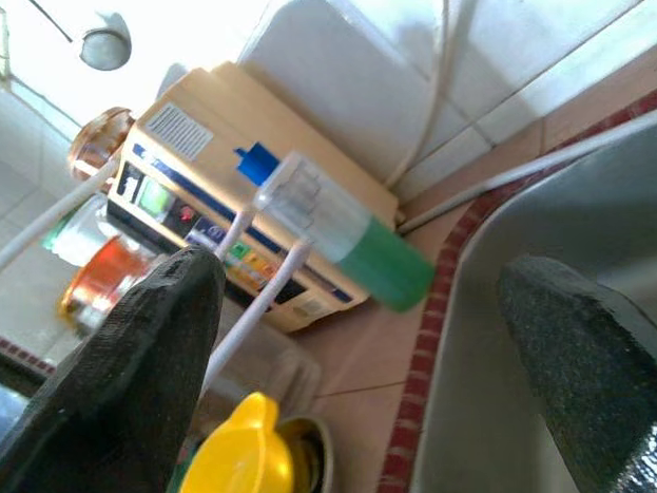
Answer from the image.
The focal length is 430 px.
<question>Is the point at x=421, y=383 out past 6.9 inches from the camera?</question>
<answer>yes</answer>
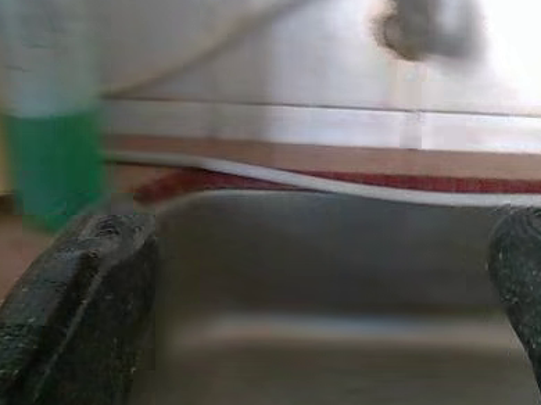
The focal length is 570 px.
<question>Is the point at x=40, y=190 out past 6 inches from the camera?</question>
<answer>yes</answer>
